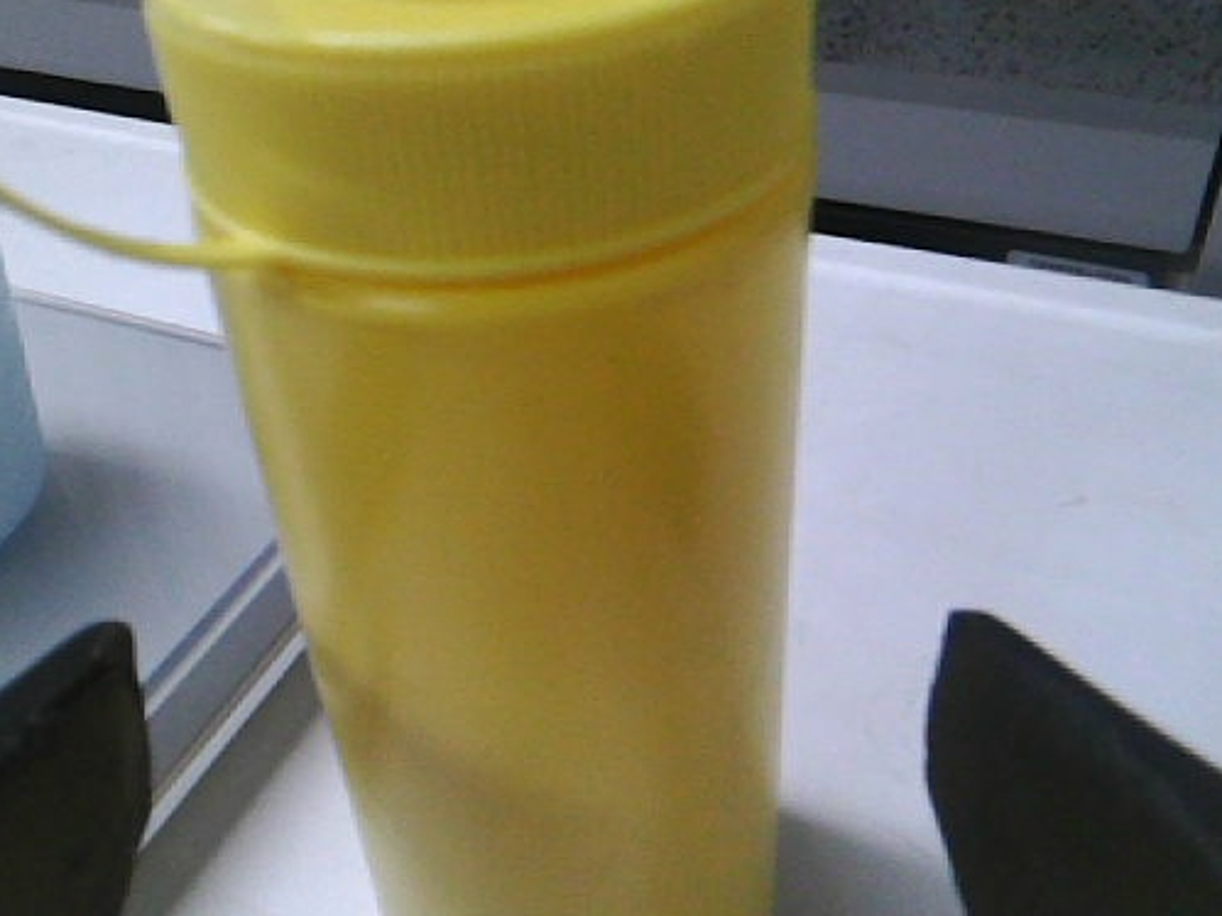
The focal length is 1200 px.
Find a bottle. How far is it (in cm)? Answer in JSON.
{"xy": [486, 64], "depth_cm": 8.8}
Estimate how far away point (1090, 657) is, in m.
0.239
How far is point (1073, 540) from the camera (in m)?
0.265
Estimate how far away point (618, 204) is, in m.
0.095
